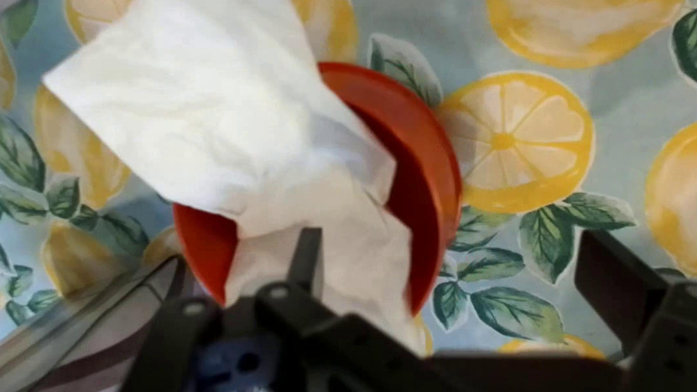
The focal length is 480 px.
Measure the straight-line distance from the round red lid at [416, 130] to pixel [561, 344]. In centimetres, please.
I'd say 15.9cm.
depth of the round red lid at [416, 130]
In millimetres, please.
I'd estimate 199mm.
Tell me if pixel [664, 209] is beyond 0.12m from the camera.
Yes.
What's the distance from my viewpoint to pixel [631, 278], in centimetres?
The camera is 12.7cm from pixel [631, 278].
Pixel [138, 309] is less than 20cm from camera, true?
No.
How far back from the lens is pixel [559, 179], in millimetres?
It's roughly 232mm from the lens.
